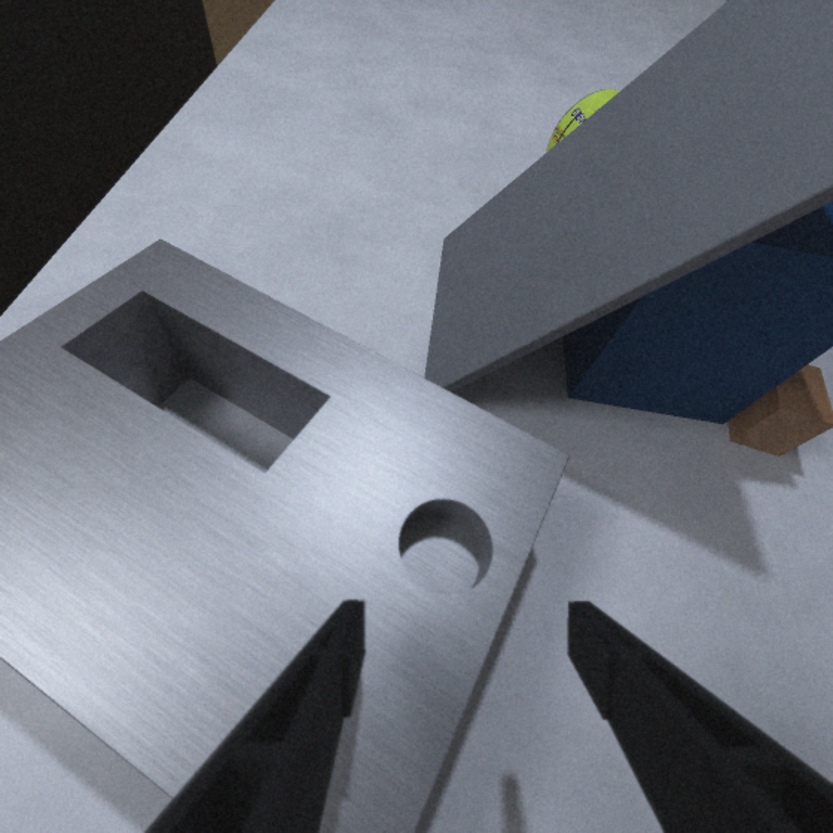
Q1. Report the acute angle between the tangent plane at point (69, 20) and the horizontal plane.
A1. About 90°.

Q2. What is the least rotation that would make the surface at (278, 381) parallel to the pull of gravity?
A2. About 0°.

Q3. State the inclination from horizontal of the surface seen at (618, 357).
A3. About 90°.

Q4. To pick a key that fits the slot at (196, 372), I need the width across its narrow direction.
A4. About 1.5 inches.

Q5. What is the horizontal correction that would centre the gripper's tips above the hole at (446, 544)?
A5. About 1.1 inches.

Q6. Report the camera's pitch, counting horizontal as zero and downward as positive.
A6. About 58°.

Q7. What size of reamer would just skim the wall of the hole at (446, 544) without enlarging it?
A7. About 1.3 inches.

